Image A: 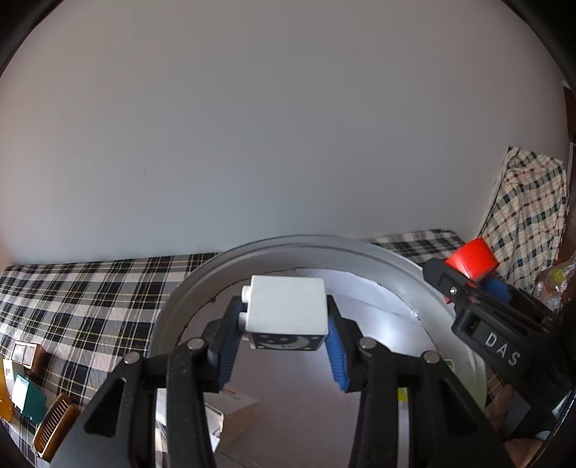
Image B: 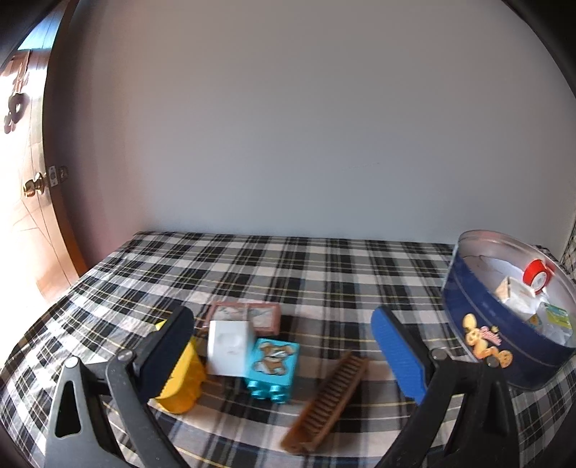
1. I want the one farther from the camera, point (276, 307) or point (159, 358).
point (276, 307)
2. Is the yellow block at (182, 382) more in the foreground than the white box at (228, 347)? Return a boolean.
true
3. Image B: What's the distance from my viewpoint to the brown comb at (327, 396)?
approximately 13.1 cm
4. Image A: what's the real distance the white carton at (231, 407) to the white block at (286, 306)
approximately 6.1 cm
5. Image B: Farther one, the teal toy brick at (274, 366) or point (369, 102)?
point (369, 102)
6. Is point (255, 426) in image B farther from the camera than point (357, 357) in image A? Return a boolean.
true
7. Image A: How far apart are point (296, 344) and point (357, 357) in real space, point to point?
approximately 3.6 cm
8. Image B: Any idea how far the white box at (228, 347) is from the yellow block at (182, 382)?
approximately 4.8 cm
